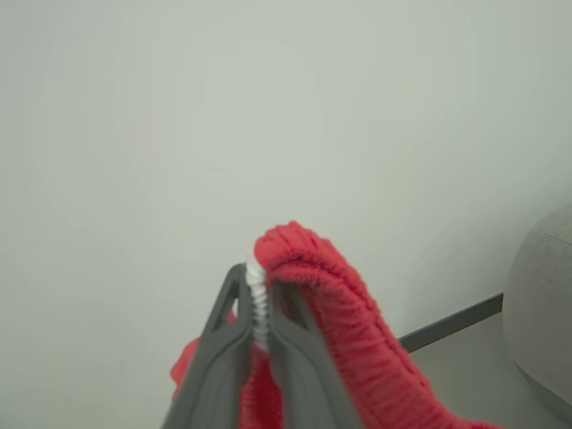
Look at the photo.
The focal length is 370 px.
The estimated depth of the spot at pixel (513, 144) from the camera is 760mm.
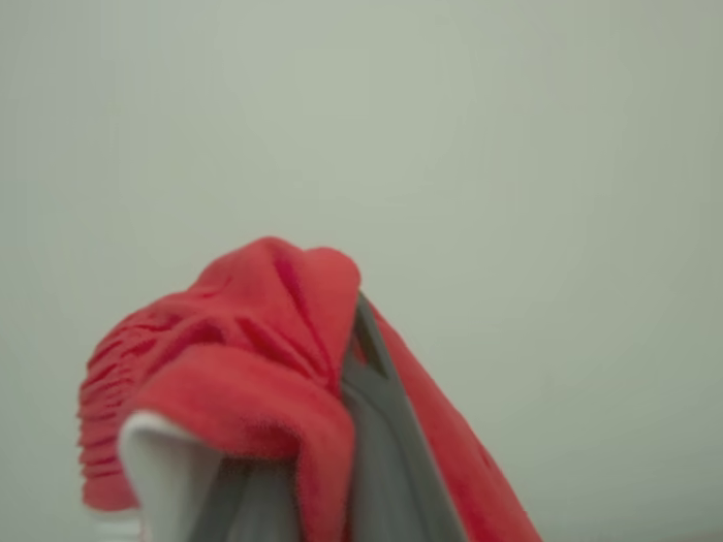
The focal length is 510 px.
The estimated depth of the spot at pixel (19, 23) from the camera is 706mm.
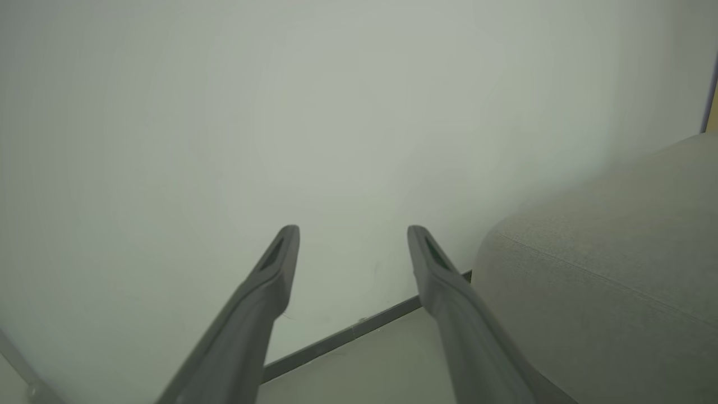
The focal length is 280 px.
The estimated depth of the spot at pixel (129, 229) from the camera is 512mm.
